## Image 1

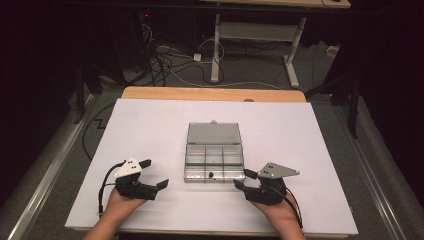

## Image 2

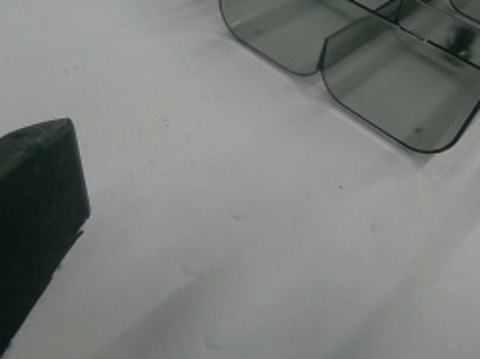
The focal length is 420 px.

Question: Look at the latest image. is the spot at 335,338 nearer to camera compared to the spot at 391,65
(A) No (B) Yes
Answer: (B)

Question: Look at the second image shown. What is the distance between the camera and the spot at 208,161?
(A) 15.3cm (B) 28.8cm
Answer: (A)

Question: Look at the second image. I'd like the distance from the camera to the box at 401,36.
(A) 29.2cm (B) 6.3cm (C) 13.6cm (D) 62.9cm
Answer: (C)

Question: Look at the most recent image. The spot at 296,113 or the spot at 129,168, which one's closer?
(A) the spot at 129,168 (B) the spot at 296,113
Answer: (A)

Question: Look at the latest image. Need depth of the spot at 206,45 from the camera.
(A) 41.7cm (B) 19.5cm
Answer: (B)

